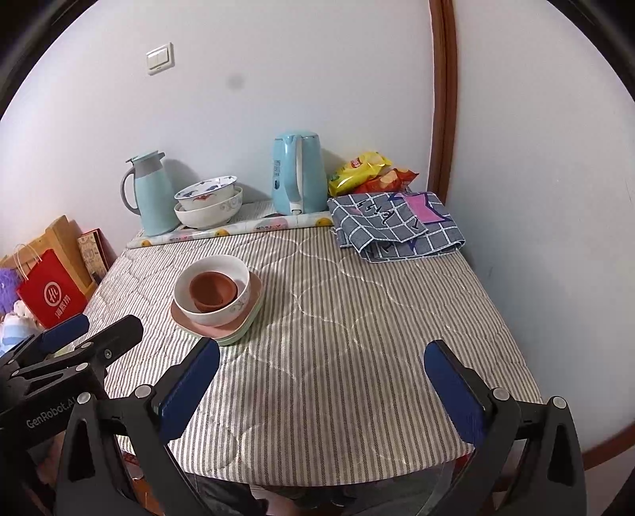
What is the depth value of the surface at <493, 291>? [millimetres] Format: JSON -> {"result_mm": 514}
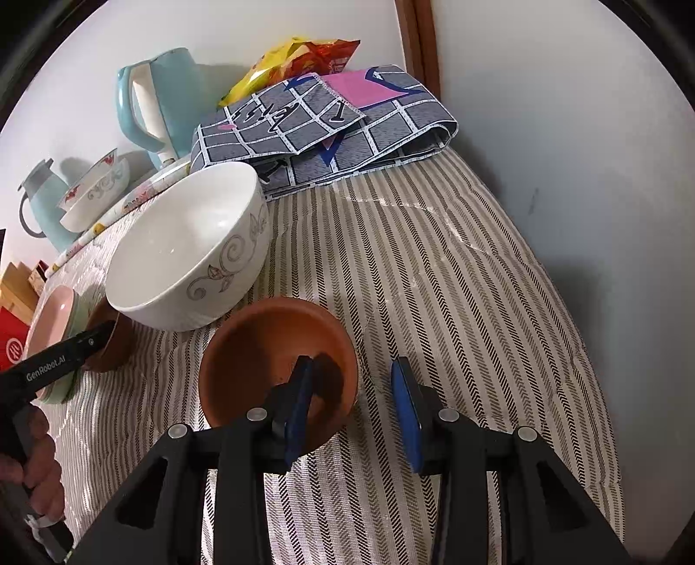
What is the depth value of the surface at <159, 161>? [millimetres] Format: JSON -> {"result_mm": 302}
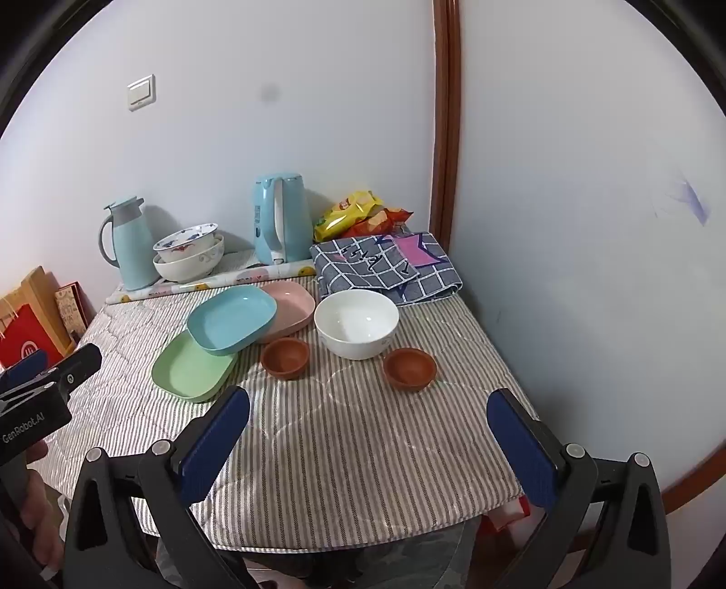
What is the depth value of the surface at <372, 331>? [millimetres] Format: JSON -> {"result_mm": 434}
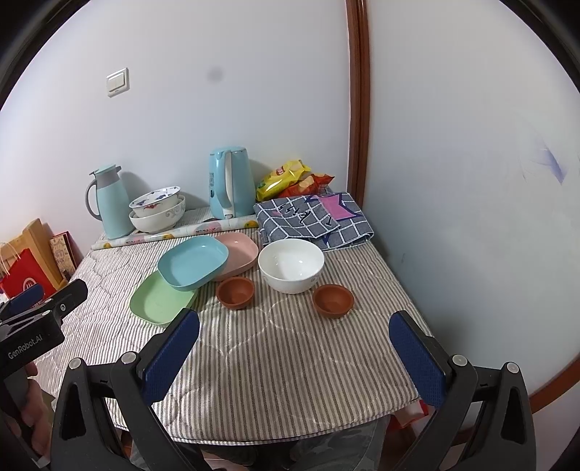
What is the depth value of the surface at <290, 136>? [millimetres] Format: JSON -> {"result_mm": 680}
